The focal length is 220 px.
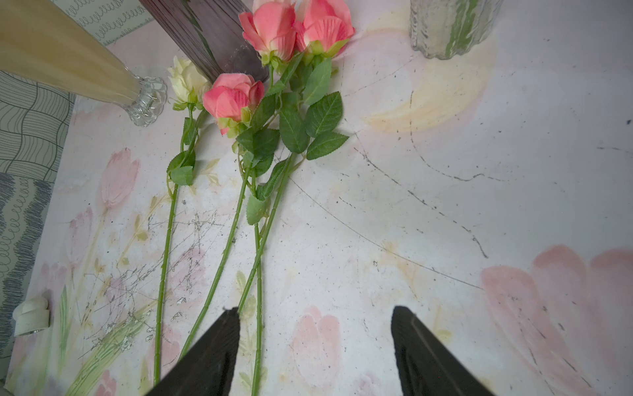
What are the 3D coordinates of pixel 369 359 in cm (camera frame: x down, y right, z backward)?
(14.2, 5.2, -20.4)

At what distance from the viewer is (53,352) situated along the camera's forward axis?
385 mm

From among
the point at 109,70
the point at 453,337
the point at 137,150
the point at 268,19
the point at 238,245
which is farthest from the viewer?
the point at 137,150

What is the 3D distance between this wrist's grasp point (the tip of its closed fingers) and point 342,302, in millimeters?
140

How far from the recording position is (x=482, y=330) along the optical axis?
177 mm

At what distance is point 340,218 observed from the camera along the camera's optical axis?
0.787 feet

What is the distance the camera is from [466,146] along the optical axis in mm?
207

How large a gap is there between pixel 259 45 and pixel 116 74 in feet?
0.90

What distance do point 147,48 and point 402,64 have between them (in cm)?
53.0

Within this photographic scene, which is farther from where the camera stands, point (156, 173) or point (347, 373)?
point (156, 173)

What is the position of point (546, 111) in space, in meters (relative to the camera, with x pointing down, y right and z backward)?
(-0.066, 0.200, -0.190)

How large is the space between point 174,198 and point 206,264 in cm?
11.8

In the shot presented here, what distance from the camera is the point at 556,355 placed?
6.29 inches

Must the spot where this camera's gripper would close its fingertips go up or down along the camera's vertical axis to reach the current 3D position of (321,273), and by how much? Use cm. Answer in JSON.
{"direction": "down", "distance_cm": 2.8}

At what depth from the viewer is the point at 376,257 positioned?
21.8cm

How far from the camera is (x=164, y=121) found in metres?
0.40

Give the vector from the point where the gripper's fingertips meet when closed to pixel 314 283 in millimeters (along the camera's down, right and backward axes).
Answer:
(39, 1, -142)

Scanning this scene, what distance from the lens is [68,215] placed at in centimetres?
45.8

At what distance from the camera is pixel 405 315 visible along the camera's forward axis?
3.32 inches

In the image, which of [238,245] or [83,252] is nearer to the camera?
[238,245]

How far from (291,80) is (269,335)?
0.962 ft

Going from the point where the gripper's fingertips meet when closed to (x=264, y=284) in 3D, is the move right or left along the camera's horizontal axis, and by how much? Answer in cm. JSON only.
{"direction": "left", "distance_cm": 5.8}

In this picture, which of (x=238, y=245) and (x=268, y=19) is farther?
(x=238, y=245)

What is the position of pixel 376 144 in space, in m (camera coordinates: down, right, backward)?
(-0.050, 0.068, -0.241)

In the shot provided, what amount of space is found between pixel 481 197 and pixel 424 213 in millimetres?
48

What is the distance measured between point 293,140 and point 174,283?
0.25 m

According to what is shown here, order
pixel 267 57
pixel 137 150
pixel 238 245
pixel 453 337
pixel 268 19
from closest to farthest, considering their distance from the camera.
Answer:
pixel 453 337
pixel 268 19
pixel 267 57
pixel 238 245
pixel 137 150
